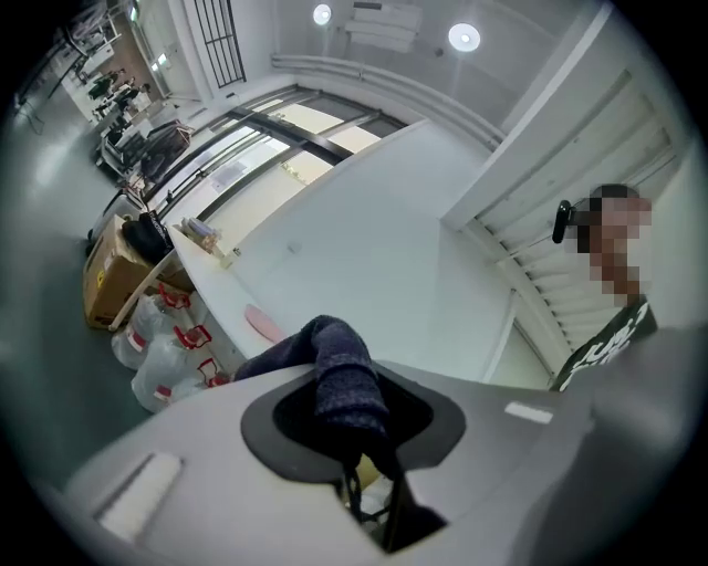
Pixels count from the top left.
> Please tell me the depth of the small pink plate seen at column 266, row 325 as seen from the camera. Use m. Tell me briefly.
It's 0.74 m away.
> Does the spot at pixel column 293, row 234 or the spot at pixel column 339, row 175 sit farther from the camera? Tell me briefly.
The spot at pixel column 339, row 175 is farther.
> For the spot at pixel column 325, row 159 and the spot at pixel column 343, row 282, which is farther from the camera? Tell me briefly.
I'd go with the spot at pixel column 325, row 159.
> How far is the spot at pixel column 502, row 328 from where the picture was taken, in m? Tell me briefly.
Around 1.28 m.
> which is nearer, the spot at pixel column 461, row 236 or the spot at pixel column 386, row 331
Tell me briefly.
The spot at pixel column 386, row 331 is closer to the camera.
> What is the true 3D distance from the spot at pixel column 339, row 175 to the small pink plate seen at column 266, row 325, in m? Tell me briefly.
approx 1.53 m
